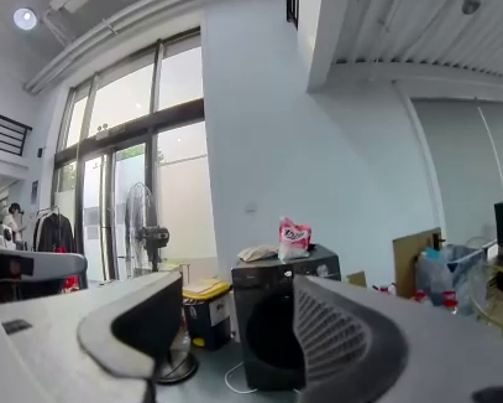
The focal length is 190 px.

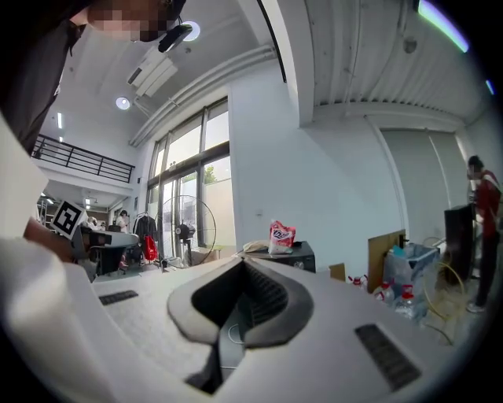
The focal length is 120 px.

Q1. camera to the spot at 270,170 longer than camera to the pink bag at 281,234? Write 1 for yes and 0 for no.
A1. 1

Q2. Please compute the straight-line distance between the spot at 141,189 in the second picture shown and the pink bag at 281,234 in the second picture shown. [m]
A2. 4.55 m

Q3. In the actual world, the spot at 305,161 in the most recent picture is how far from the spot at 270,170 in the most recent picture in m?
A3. 0.49 m

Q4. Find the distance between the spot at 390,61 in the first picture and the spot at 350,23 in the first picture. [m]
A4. 0.88 m

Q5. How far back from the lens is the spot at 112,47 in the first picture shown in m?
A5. 2.33 m

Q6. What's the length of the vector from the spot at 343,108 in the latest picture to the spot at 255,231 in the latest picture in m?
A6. 2.23 m

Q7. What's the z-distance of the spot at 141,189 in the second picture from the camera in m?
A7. 3.20 m

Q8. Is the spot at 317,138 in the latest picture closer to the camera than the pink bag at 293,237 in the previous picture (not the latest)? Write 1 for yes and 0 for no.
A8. 0

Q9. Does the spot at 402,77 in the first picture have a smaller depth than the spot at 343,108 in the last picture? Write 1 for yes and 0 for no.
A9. 0

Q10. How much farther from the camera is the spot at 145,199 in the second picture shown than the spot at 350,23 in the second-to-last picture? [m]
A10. 2.20 m

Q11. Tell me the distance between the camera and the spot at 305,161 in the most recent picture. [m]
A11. 1.45 m

